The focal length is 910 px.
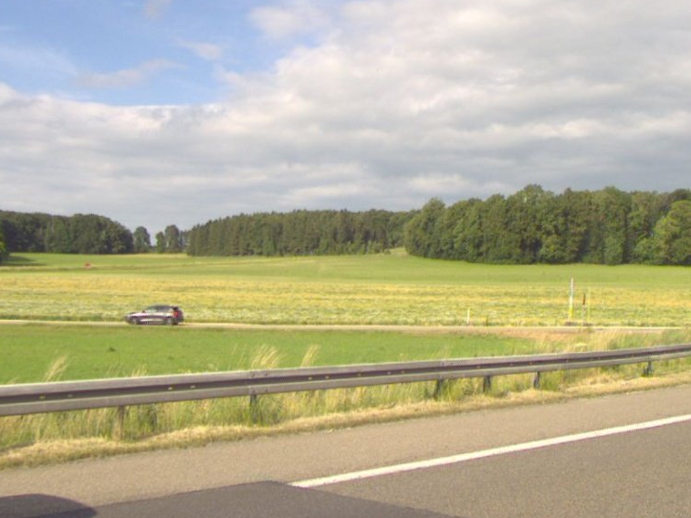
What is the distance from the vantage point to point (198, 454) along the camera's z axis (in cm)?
928

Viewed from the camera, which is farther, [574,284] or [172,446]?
[574,284]

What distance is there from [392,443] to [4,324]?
60646 mm

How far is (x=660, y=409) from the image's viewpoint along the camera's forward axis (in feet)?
46.1

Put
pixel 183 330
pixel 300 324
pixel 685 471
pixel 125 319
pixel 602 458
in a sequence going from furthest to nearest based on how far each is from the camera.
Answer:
pixel 125 319 → pixel 300 324 → pixel 183 330 → pixel 602 458 → pixel 685 471

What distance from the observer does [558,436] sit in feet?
36.7

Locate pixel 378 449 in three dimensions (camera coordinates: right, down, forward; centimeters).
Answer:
(35, 201, 990)

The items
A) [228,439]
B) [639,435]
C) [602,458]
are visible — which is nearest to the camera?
[602,458]

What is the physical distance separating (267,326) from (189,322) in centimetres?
747

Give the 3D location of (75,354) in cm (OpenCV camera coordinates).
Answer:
(-1325, 448, 4329)

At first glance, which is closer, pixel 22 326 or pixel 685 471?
pixel 685 471

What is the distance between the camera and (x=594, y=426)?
1212 centimetres

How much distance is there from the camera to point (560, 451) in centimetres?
978

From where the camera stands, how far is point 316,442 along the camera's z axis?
33.6 ft

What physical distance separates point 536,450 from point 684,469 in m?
1.65

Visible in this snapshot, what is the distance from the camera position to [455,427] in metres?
11.7

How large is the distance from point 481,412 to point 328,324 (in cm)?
5363

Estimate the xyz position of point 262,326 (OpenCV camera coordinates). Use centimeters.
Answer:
(-599, 460, 6393)

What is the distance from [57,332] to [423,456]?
180 feet

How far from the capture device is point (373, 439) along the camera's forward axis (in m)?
10.6

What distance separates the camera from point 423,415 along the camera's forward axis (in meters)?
12.9

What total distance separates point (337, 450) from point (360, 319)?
66.2 meters

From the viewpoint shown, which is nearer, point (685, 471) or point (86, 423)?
point (685, 471)
